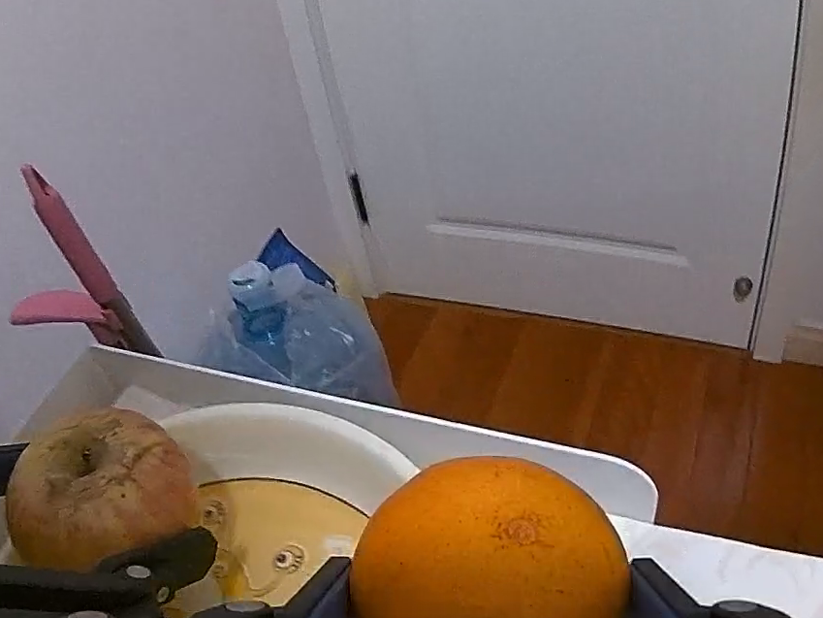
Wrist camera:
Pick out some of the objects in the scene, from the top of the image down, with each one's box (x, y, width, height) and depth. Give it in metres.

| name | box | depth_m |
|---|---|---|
| pink handle | [21, 165, 99, 140] | 0.397 |
| clear plastic bag | [194, 262, 205, 145] | 0.876 |
| pink handle | [10, 290, 114, 56] | 0.475 |

